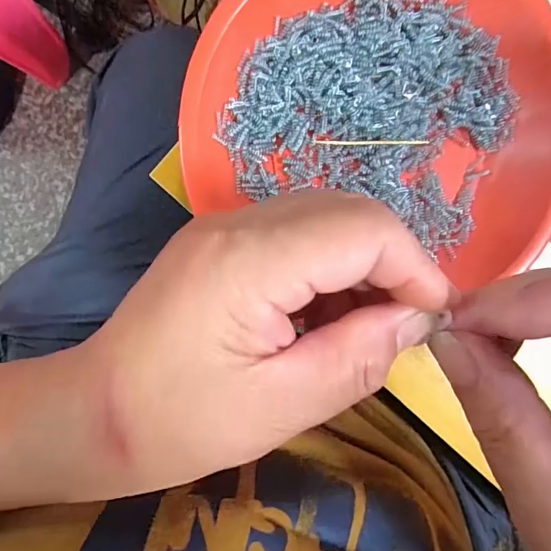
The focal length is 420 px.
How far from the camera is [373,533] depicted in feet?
0.64

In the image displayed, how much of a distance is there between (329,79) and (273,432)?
0.579 ft

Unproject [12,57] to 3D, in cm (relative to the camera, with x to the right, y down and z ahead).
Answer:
(-34.8, -28.9, 55.4)

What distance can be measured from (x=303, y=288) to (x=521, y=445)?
0.248ft

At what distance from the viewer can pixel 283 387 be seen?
10.7cm

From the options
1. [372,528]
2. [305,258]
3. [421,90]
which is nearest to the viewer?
[305,258]

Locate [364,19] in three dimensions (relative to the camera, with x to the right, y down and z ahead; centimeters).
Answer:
(4.5, -12.9, 21.1)

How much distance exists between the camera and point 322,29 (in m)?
0.21

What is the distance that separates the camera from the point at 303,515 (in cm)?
17.5

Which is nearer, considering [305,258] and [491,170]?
[305,258]

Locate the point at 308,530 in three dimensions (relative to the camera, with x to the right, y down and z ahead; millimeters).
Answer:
(14, 106, 173)

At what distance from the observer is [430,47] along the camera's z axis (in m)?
0.21

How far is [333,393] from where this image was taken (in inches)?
4.34

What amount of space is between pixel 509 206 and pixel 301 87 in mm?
126

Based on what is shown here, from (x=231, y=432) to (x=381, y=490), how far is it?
14.2cm

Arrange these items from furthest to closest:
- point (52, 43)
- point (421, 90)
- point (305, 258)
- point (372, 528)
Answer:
point (52, 43) > point (421, 90) > point (372, 528) > point (305, 258)

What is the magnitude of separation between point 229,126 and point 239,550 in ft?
0.60

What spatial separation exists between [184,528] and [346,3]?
0.806ft

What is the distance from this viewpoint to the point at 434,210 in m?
0.23

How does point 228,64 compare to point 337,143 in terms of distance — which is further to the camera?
point 337,143

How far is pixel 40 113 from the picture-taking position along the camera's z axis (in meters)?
0.72

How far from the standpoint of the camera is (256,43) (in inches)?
8.11

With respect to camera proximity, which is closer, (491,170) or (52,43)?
(491,170)
